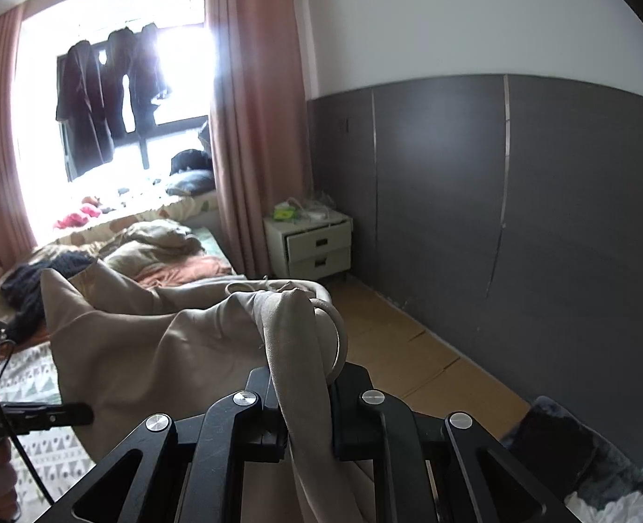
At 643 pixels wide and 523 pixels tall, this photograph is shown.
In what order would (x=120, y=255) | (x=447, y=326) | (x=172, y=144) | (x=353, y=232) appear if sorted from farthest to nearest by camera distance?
(x=172, y=144), (x=353, y=232), (x=447, y=326), (x=120, y=255)

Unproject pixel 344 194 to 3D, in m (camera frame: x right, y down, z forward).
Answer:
(0.138, -0.395, 1.675)

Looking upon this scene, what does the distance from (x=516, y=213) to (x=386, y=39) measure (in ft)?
3.207

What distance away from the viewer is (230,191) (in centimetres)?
155.2

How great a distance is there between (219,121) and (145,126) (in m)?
0.860

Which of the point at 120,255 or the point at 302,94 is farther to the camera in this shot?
the point at 302,94

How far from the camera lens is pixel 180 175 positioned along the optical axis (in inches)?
67.11

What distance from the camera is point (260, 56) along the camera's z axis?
1360mm

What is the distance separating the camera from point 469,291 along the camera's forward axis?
109.1cm

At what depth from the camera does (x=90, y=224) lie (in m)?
1.367

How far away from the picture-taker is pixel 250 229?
1662 mm

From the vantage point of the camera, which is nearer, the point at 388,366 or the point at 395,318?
the point at 388,366

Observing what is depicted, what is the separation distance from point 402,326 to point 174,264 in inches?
43.74

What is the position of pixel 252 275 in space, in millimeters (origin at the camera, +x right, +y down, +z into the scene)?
(-427, 88, 1758)

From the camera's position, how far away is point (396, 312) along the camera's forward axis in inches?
58.41

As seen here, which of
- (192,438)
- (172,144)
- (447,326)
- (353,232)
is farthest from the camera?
(172,144)

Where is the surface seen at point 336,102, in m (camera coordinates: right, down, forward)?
(0.098, -0.924, 1.503)

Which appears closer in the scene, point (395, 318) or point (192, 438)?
point (192, 438)

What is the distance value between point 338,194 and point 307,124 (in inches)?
20.56

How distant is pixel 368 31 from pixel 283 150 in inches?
34.69

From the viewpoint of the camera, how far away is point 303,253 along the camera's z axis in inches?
60.88

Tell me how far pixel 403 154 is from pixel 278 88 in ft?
2.922

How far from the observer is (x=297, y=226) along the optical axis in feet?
5.062
